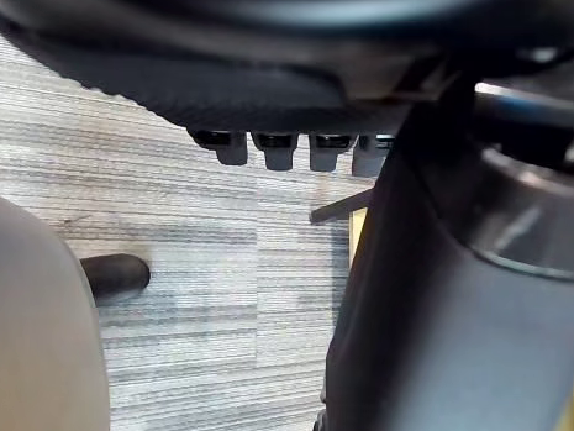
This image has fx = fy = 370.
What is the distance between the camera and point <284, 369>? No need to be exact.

0.60 meters

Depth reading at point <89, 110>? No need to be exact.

0.53 meters

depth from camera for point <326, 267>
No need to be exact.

0.65 meters

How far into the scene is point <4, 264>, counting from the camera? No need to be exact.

0.18 meters

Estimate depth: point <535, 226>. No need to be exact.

0.04 meters

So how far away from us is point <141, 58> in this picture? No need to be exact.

0.05 meters

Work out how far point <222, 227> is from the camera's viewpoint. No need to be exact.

0.59 meters

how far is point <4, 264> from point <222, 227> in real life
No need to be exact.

0.41 meters

